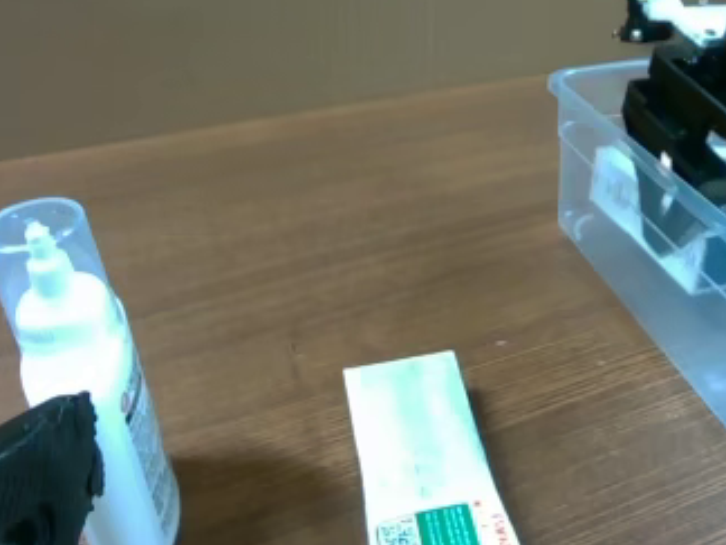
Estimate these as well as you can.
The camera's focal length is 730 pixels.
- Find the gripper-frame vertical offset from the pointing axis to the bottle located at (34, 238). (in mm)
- 36 millimetres down
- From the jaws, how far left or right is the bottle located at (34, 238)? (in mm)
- 120 millimetres to the left
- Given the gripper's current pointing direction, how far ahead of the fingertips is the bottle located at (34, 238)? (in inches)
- around 4.2 inches
